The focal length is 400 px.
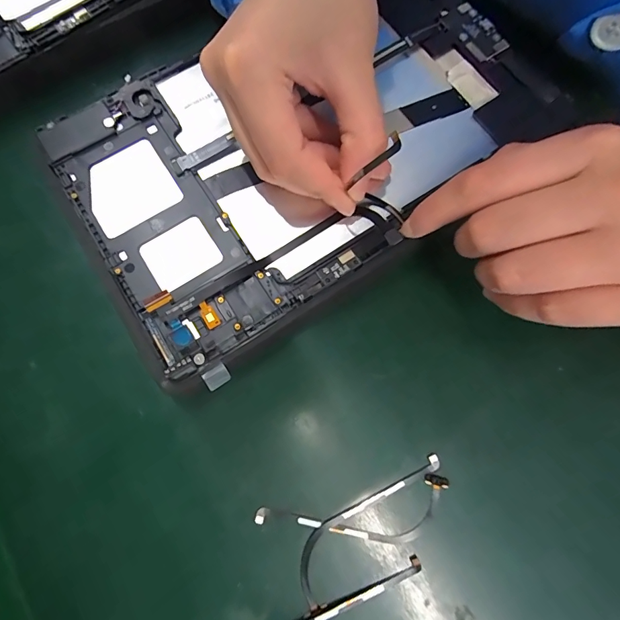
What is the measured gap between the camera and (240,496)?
191mm

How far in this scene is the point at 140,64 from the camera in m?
0.241

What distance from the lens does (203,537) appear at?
0.186 m

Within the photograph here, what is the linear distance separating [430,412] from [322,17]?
178 mm

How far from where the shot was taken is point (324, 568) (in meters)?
0.187

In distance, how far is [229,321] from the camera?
0.182 metres

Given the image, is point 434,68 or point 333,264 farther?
point 434,68

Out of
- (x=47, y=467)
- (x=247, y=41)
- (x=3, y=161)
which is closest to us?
(x=247, y=41)

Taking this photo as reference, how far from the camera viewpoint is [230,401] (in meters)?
0.195

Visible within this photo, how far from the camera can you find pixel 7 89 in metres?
0.210

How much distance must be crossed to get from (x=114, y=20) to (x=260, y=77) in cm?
14.8

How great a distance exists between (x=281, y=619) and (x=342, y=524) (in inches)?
1.79

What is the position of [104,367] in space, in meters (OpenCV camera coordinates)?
(-0.104, 0.028, 0.198)

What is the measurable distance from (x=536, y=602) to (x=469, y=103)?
23.7cm

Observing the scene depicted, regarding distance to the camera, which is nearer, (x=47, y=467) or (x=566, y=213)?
(x=566, y=213)

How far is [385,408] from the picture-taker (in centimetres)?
20.3

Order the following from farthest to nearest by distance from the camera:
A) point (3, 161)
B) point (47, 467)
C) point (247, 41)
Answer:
point (3, 161) > point (47, 467) > point (247, 41)

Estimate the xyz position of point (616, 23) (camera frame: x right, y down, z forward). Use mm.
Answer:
(148, -140, 199)

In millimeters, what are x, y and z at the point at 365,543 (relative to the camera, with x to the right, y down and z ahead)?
(24, 103, 190)

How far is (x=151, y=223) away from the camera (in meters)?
0.190

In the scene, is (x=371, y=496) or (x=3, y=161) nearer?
(x=371, y=496)

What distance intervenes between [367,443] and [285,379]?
4.9cm

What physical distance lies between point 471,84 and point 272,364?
0.183 meters
